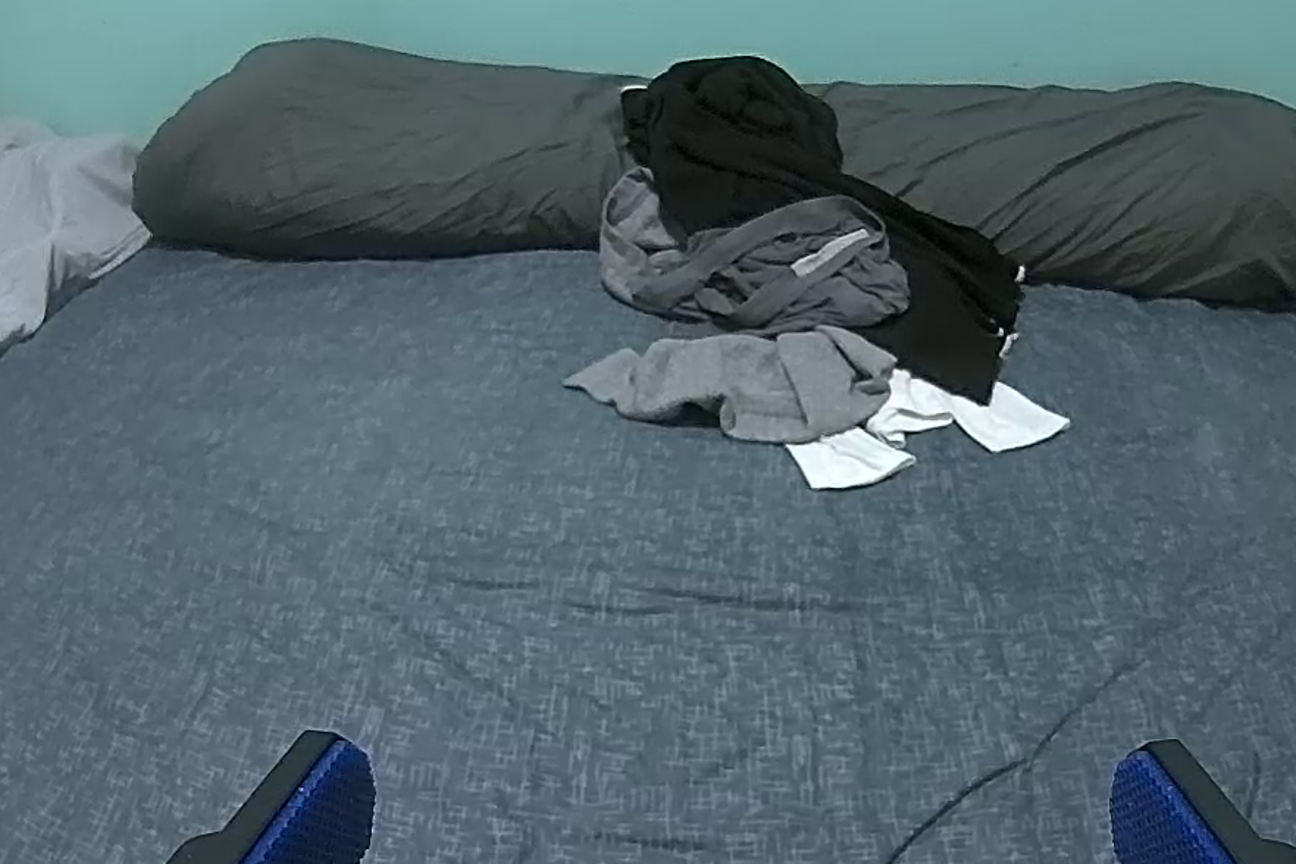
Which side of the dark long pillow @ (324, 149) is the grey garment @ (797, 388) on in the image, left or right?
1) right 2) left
1
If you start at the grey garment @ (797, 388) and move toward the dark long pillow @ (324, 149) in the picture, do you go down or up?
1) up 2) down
1
